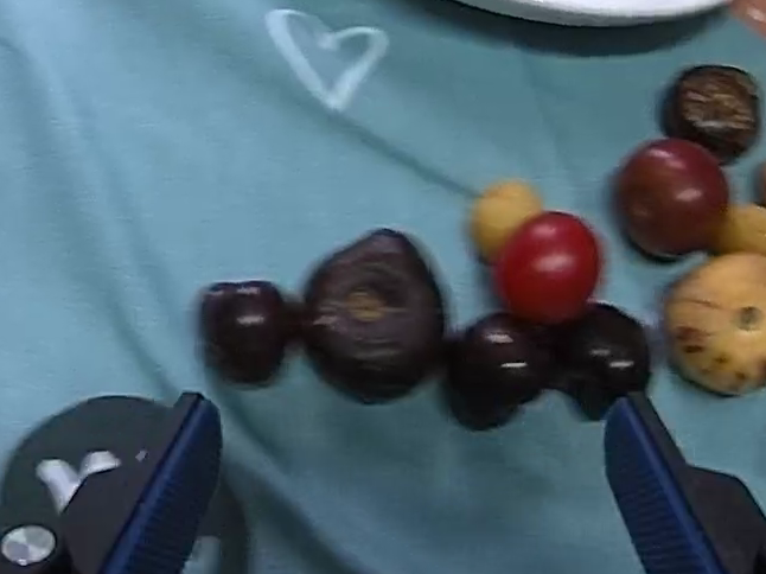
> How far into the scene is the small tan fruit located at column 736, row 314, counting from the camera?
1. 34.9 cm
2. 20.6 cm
2
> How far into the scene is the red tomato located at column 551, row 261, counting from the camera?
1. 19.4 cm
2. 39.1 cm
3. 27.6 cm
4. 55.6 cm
1
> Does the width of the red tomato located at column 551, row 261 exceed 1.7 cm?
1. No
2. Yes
2
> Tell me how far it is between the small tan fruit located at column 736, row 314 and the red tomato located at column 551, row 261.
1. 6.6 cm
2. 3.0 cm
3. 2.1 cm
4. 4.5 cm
1
